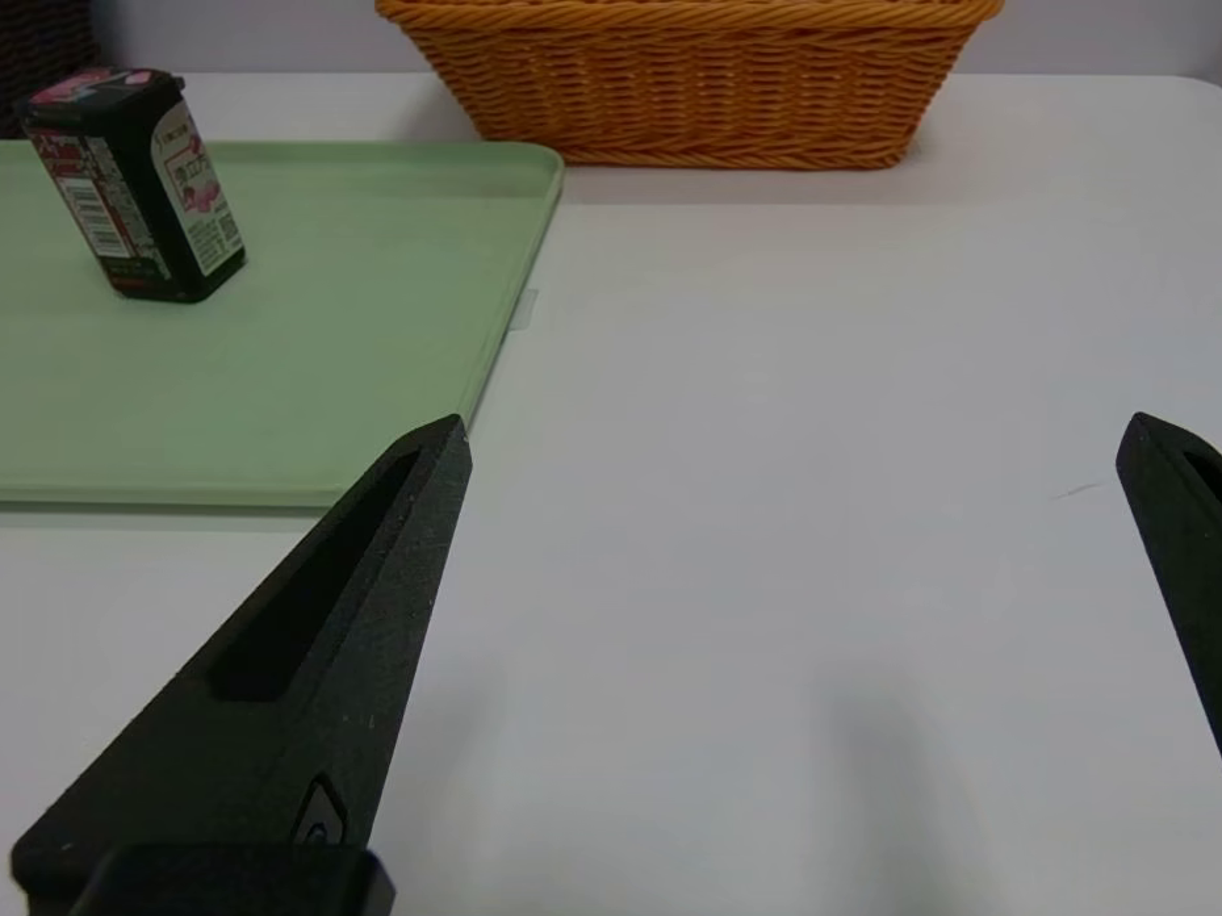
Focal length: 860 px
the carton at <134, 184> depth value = 31.6 cm.
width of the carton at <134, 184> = 5.4 cm.
